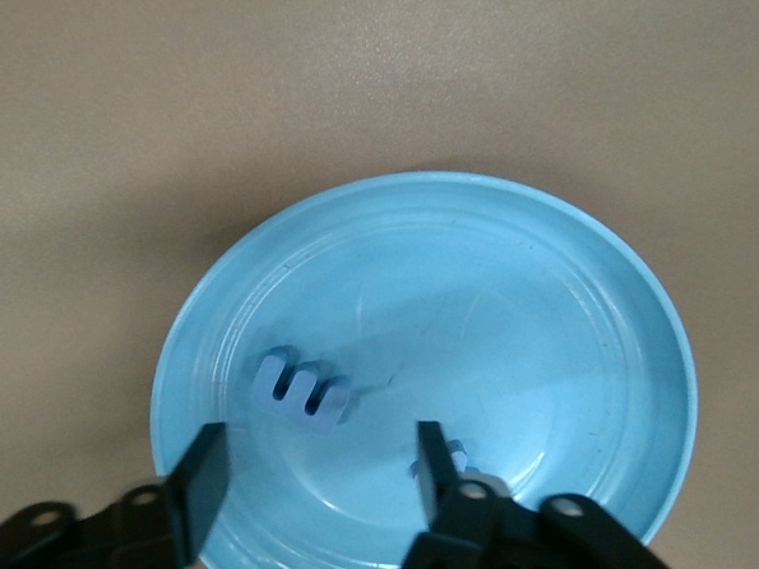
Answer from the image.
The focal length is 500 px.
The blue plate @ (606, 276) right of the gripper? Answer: yes
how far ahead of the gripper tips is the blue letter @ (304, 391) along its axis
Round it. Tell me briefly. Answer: 3 centimetres from the fingertips.
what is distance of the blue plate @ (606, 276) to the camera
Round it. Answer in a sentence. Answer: I'd say 17 centimetres.
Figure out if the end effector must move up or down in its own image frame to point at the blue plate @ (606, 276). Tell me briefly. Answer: Up, in the image.
